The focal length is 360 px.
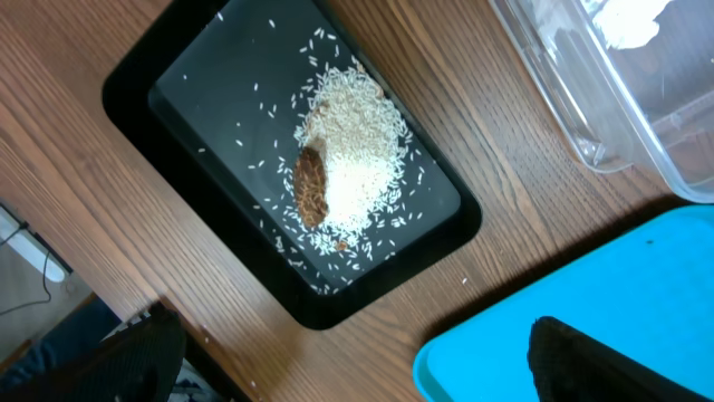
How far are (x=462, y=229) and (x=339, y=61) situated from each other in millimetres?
168

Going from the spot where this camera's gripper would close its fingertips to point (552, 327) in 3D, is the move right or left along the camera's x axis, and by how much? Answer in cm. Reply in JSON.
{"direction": "right", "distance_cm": 4.7}

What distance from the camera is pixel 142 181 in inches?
13.22

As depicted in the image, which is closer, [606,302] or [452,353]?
[606,302]

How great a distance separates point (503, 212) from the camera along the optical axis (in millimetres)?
307

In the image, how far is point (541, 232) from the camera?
30.9cm

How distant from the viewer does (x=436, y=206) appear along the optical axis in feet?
1.02

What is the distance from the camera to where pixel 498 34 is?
266 mm

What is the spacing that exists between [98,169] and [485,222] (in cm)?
35.8

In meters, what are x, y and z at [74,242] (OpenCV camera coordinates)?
(-0.291, 0.041, 0.367)

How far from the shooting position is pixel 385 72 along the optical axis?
11.14 inches

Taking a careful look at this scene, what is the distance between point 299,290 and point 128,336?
0.920 ft

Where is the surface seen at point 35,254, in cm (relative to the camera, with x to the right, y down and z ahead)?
(-123.8, 19.7, 137.2)

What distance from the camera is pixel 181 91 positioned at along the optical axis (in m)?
0.30

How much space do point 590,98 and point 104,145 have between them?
40.2 cm

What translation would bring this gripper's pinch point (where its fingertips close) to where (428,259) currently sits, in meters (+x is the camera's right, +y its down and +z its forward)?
(0.061, 0.015, 0.213)

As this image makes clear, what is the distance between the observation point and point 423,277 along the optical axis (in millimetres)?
335

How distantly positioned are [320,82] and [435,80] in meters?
0.09

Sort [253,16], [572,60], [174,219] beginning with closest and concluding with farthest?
[572,60]
[253,16]
[174,219]

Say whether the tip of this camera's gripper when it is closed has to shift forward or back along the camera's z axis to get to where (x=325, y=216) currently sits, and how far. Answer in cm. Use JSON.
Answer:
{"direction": "forward", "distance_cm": 21.9}

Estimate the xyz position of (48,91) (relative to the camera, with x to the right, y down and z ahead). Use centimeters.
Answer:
(-27.5, -9.9, 31.8)

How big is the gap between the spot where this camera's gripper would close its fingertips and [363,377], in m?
0.32

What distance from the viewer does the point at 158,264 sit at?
0.36m

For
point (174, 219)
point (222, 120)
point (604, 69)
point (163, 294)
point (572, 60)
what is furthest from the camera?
point (163, 294)

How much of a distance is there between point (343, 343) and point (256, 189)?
7.03 inches

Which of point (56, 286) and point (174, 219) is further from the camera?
point (56, 286)

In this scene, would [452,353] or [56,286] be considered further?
[56,286]
